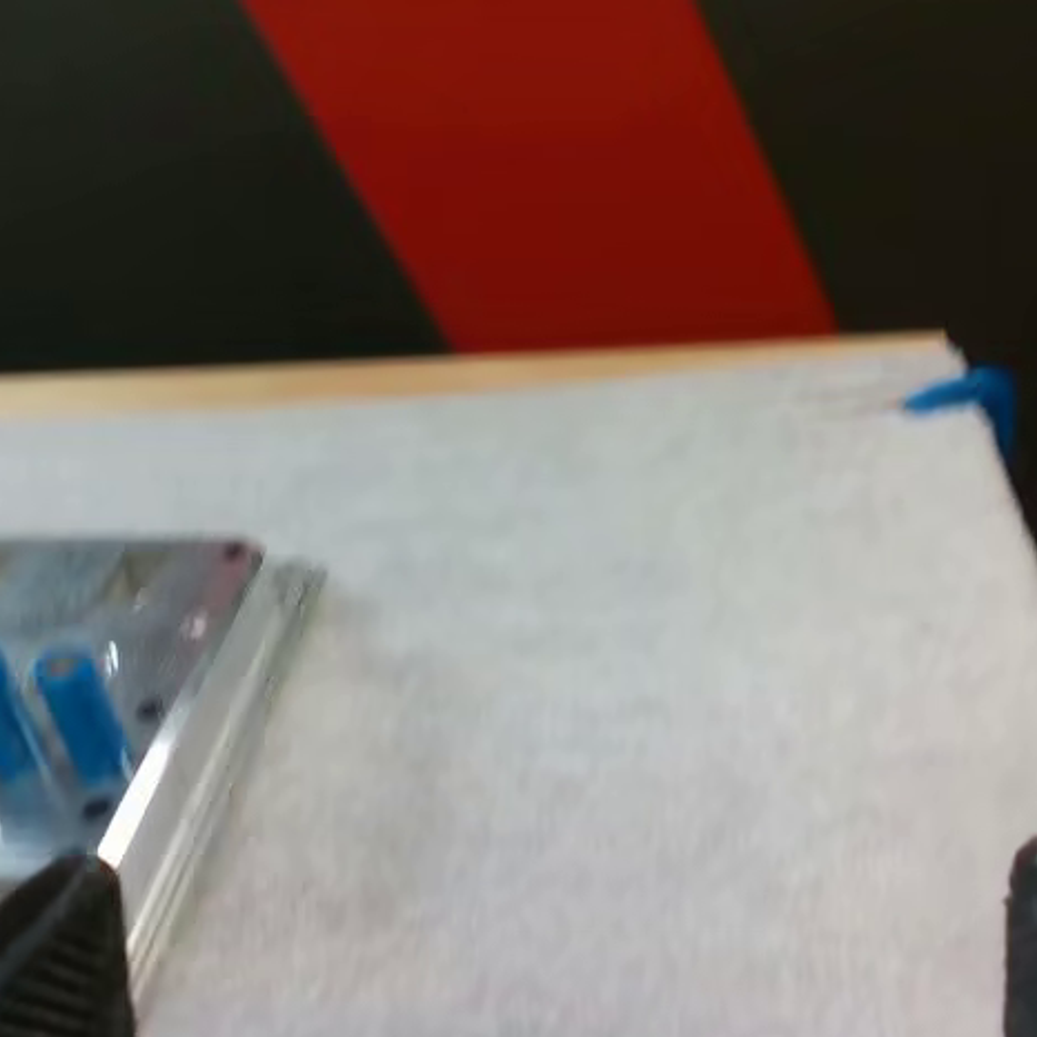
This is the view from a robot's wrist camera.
**Edge to edge, how wide is the blue cylinder at pixel 65,673?**
My estimate is 1.8 cm.

**Looking at this picture, how long is the blue cylinder at pixel 65,673?**
Around 4.5 cm long.

